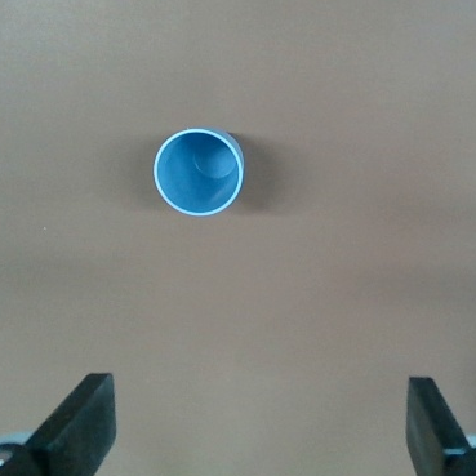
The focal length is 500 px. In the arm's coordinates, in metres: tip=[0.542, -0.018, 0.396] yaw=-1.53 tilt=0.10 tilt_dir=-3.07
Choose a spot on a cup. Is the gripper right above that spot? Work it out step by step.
Cup: pixel (199, 163)
Spot straight below the gripper: (284, 185)
Error right in the image ≈ -0.092 m
Error up in the image ≈ 0.027 m
Image right, in the arm's axes = (cos(yaw), sin(yaw)) = (cos(-1.53), sin(-1.53)) = (0.041, -0.999)
Image up, in the arm's axes = (-sin(yaw), cos(yaw)) = (0.999, 0.041)
Move = error right × image right + error up × image up = -0.092 × (0.041, -0.999) + 0.027 × (0.999, 0.041) = (0.023, 0.093) m
New position = tip + move = (0.542, -0.018) + (0.023, 0.093) = (0.565, 0.075) m
Distance to move = √(0.023² + 0.093²) = 0.096 m
Lined up (within 0.02 m)? 0.096 ≥ 0.02, so no
